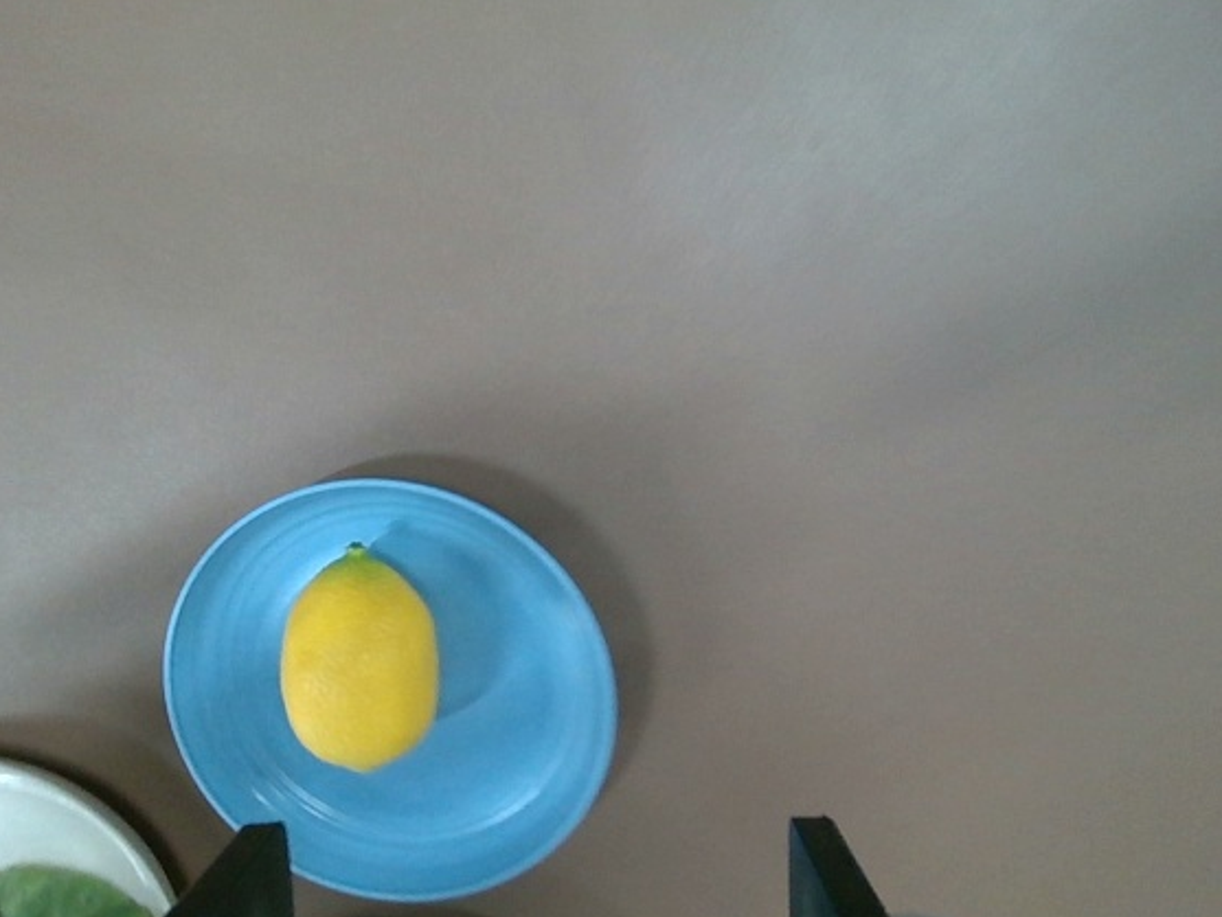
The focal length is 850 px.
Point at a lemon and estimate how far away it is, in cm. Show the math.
Position in the image: (360, 635)
Edge pixels: (359, 547), (359, 771)
Span in pixels = 771 - 547 = 224 px
Physical span ~ 8.9 cm
Depth = focal length * physical span / span in pixels = 850 * 8.9 / 224 = 33.8 cm
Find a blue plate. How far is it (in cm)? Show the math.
Position in the image: (464, 814)
Edge pixels: (205, 553), (578, 823)
Span in pixels = sqrt((578 - 205)**2 + (823 - 553)**2) = 460 px
Physical span ~ 19.8 cm
Depth = focal length * physical span / span in pixels = 850 * 19.8 / 460 = 36.6 cm
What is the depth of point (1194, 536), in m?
0.353
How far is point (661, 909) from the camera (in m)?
0.415
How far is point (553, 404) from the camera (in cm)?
35.9
